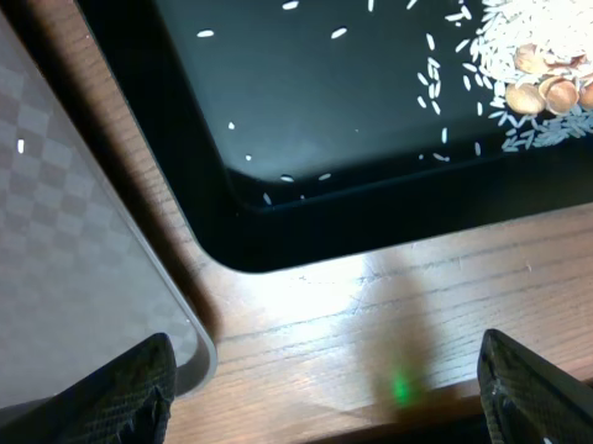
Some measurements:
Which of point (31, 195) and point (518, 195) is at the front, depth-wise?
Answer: point (518, 195)
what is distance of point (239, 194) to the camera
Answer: about 20.5 cm
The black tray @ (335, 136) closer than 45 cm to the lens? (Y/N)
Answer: Y
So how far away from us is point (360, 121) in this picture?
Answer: about 18.3 cm
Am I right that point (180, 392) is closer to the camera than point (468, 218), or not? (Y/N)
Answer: N
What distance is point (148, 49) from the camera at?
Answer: about 15.7 cm
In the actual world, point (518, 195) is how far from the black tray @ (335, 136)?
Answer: about 8.5 cm
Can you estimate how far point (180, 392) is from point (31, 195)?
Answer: about 15.2 cm
